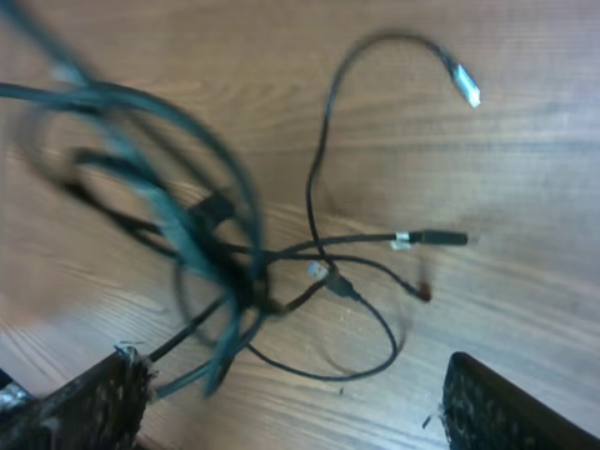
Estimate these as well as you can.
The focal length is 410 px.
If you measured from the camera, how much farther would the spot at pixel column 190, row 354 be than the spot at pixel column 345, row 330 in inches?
approximately 4.4 inches

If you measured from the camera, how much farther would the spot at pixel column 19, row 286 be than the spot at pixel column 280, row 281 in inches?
approximately 11.8 inches

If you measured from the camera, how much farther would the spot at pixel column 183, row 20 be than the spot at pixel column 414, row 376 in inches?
approximately 5.3 inches

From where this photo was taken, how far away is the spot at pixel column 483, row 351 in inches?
approximately 12.8 inches

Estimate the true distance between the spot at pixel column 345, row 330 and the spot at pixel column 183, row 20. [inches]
approximately 16.2 inches

